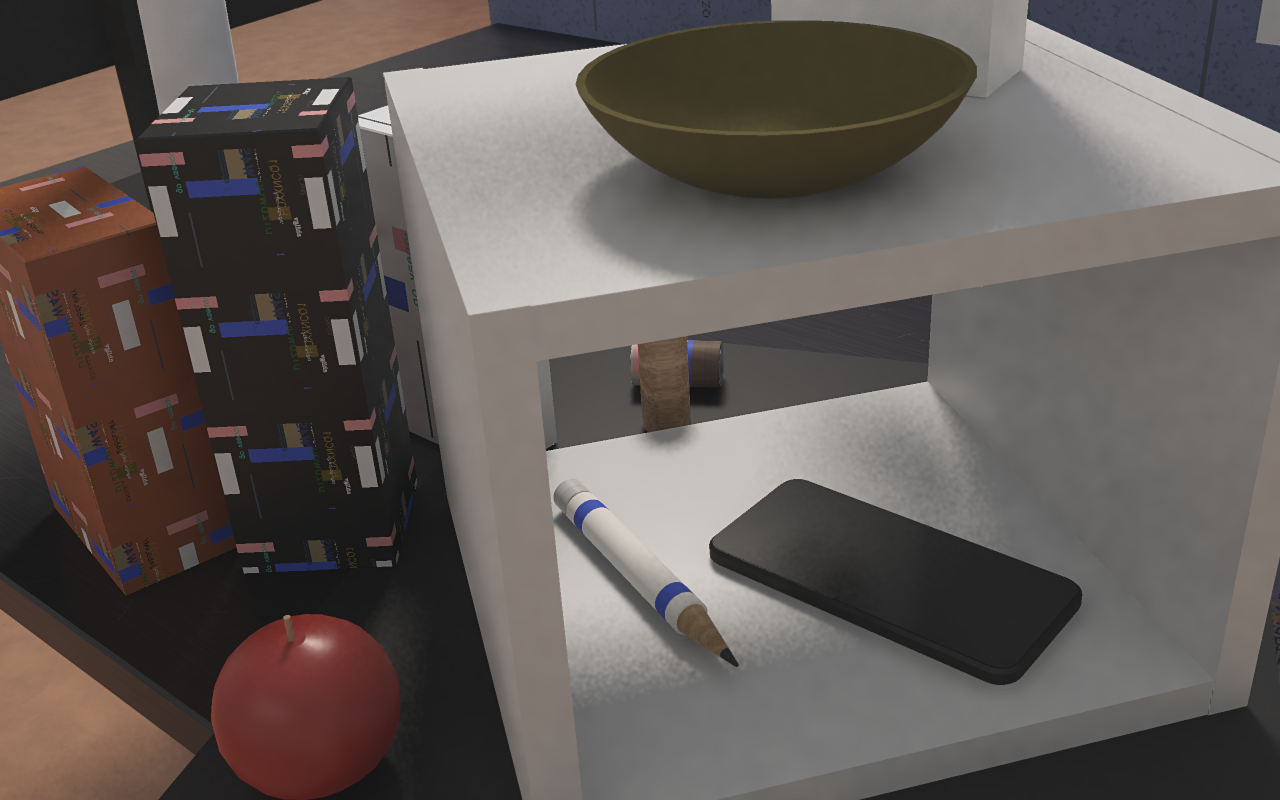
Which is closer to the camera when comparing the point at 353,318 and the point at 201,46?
the point at 353,318

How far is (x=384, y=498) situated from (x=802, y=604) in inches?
7.62

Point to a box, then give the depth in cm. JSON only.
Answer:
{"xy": [107, 377], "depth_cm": 57.8}

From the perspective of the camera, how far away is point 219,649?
0.585 m

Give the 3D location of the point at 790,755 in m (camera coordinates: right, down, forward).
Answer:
(0.054, 0.128, 0.486)

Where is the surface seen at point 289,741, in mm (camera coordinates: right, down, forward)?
(-122, 118, 468)

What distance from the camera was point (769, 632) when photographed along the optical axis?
1.792 feet

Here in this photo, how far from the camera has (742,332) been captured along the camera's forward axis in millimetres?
821

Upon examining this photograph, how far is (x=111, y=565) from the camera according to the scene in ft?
2.043

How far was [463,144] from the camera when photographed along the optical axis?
1.589ft

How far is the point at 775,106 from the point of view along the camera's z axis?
1.568ft

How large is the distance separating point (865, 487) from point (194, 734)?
315 millimetres

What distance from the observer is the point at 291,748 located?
1.538ft

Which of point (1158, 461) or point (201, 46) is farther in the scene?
point (201, 46)

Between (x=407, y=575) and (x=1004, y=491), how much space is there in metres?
0.278

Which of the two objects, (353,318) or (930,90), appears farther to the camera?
(353,318)

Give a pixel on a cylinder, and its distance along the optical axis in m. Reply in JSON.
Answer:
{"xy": [664, 384], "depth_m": 0.702}

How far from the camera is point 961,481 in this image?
0.634 metres

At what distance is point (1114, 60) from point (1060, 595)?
213 mm
